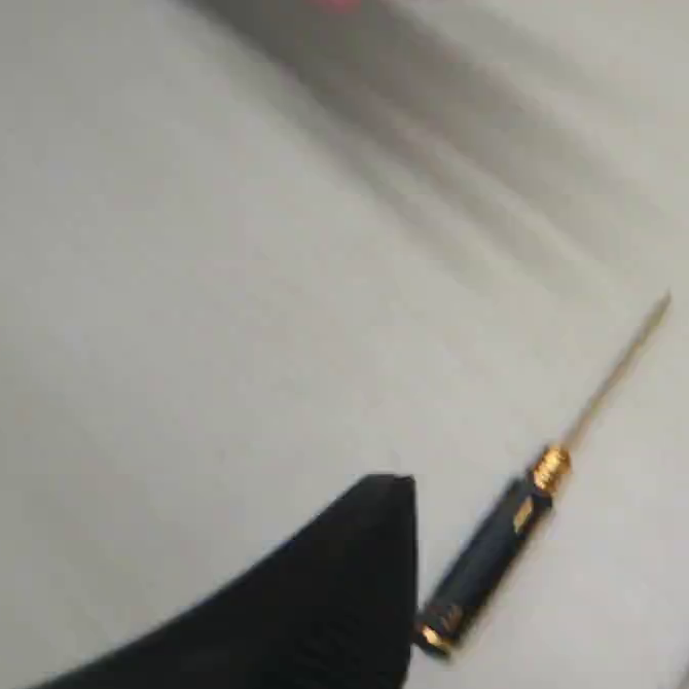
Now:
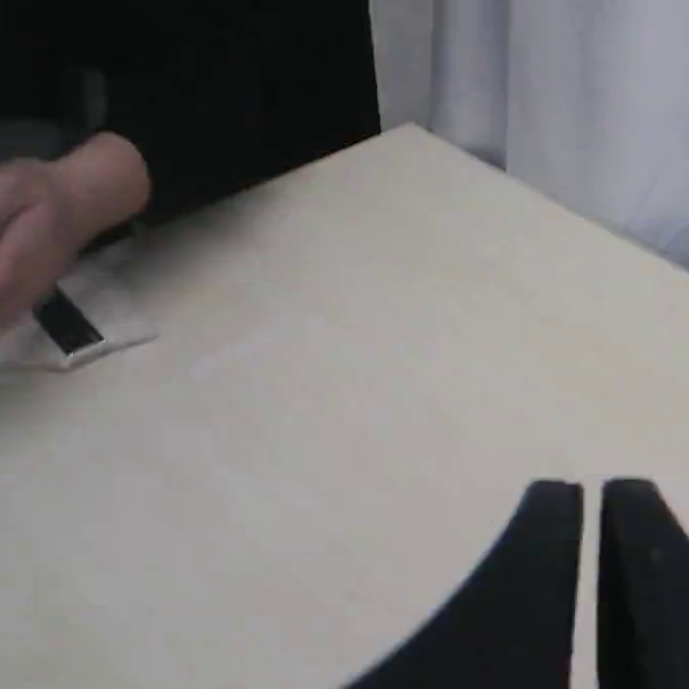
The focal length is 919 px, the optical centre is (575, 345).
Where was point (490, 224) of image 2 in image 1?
out of view
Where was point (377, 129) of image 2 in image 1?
out of view
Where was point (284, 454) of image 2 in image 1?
[273, 150]
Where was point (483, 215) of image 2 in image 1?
out of view
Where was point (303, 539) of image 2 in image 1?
[310, 272]
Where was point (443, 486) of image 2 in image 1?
[493, 190]
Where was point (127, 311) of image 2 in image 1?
out of view
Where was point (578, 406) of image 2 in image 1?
[676, 60]
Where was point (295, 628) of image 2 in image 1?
[310, 398]
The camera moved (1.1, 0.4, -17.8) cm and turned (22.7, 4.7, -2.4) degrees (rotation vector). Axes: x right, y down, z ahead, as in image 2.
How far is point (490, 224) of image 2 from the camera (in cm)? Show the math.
Same point in image 1: out of view, so can't triangulate
Depth ≈ 85.6 cm
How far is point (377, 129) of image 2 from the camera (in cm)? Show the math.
Same point in image 1: out of view, so can't triangulate
Depth ≈ 103.5 cm
